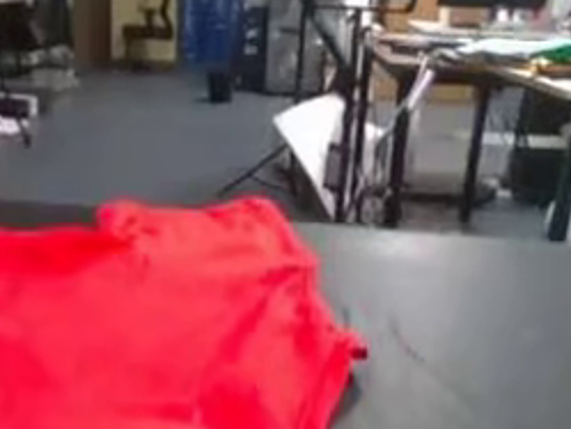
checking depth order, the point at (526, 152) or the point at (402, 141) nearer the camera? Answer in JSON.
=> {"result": "point at (402, 141)"}
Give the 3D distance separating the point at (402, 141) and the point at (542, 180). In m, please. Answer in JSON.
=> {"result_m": 1.89}
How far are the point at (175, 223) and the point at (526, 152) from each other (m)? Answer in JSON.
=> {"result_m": 3.51}
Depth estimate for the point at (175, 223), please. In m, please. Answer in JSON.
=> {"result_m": 0.57}
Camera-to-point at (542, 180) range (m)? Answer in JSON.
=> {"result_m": 3.83}
